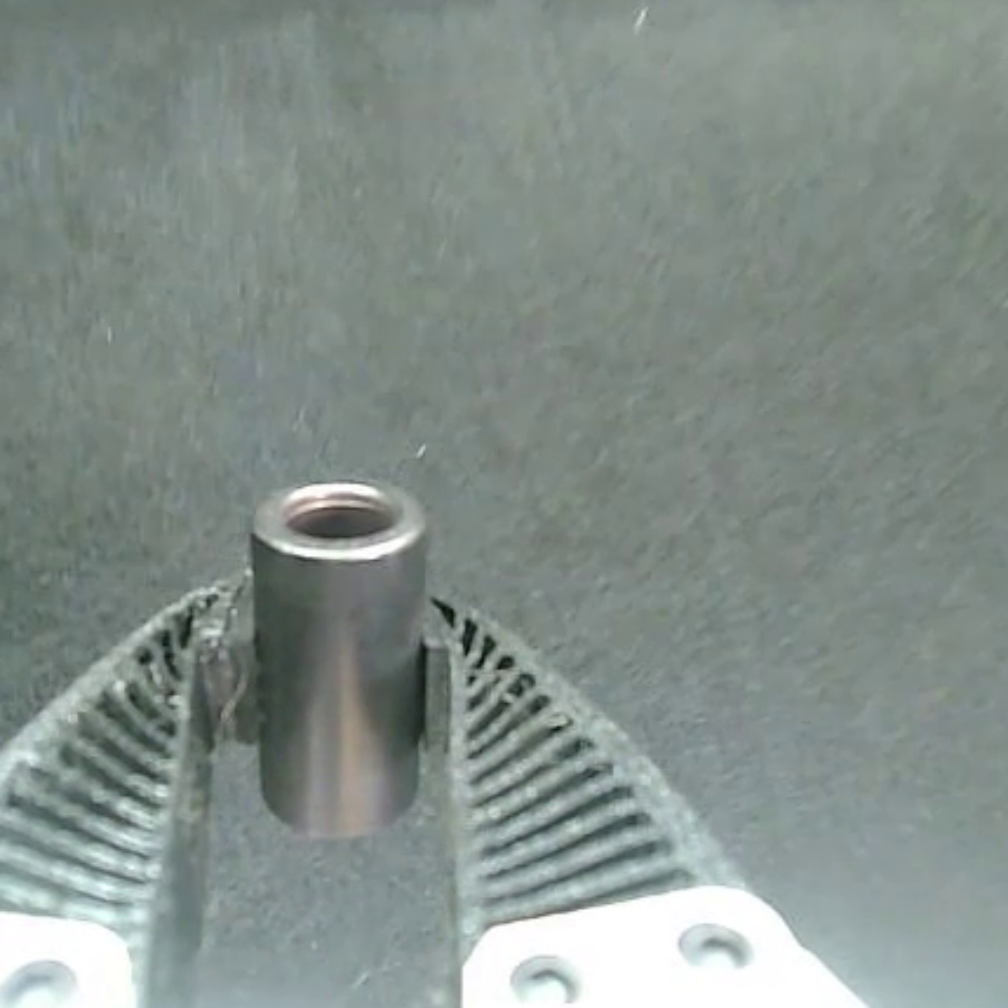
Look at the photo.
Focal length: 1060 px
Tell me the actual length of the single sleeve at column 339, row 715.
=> 4.0 cm
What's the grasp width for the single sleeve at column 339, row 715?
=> 1.9 cm
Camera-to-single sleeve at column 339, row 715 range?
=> 11.6 cm
